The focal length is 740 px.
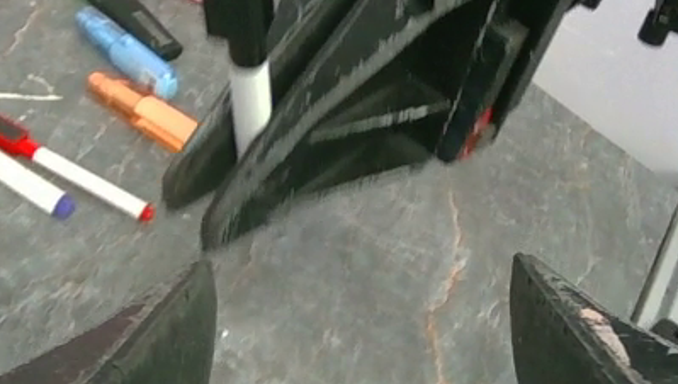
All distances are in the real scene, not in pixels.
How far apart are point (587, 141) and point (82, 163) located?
1.359 ft

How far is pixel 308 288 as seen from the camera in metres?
0.429

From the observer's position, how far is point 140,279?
0.394m

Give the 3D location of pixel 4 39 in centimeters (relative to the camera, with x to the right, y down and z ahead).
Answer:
(-20.8, -9.5, 46.3)

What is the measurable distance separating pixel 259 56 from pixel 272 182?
0.121 feet

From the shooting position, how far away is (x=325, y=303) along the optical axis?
0.426 meters

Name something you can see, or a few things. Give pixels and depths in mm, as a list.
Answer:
- blue marker [123,53]: 468 mm
- green-and-black marker [116,2]: 500 mm
- orange marker [140,109]: 451 mm
- red-capped pen [65,169]: 410 mm

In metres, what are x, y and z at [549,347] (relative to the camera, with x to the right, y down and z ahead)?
(0.033, 0.024, 0.113)

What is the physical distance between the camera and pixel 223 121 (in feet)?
0.614

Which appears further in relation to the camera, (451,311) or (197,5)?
(197,5)

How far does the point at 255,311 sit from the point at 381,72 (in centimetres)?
23.5

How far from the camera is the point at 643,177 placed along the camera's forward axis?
62.3 centimetres

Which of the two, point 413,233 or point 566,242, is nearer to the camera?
point 413,233

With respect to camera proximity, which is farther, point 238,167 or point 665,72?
point 665,72

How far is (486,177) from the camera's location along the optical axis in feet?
1.793

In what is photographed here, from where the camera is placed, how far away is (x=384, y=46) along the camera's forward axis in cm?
17.8

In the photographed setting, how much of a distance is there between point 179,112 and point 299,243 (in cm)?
11.1

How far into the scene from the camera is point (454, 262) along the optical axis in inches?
18.94
